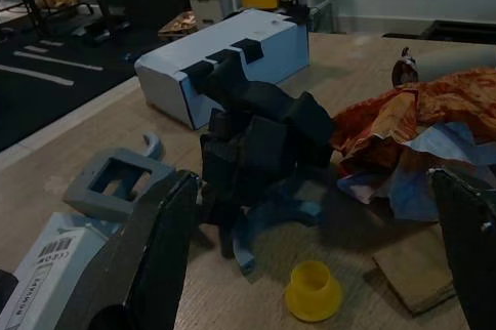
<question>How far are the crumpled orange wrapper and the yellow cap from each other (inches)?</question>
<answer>5.0 in</answer>
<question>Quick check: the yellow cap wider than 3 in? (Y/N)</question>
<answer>N</answer>
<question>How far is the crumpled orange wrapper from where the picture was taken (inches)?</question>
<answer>9.9 in</answer>
